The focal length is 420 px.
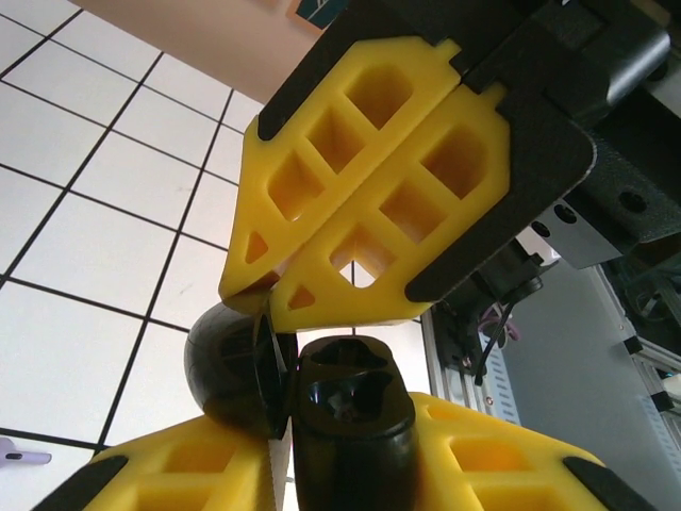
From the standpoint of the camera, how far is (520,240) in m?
0.449

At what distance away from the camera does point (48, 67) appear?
0.438 metres

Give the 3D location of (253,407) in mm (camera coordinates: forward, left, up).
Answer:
(65, 13, -23)

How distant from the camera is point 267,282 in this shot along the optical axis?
3.38 inches

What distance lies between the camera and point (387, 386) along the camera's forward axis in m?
0.079

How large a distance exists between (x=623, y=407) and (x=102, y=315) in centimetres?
74.0

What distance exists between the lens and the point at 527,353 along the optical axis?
0.601 m

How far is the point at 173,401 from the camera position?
1.026 ft

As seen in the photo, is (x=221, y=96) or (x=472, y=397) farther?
(x=221, y=96)

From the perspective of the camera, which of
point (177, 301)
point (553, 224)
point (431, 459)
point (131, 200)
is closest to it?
point (431, 459)

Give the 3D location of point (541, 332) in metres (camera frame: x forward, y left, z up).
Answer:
(0.659, -0.319, -0.118)

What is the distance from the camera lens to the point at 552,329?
68.1 cm

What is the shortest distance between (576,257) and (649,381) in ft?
2.765

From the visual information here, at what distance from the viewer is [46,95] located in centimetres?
41.6

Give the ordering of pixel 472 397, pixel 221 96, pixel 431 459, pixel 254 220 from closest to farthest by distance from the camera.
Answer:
1. pixel 431 459
2. pixel 254 220
3. pixel 472 397
4. pixel 221 96

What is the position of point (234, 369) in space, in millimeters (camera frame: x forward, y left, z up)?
(65, 16, -17)

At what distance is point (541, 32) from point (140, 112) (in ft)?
1.623

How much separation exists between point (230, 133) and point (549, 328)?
571 millimetres

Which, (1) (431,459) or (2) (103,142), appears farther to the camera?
(2) (103,142)

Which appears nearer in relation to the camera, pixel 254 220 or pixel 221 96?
pixel 254 220

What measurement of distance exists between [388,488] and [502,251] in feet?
1.432

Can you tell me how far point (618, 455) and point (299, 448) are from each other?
0.686 m

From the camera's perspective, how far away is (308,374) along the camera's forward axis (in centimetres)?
8.0
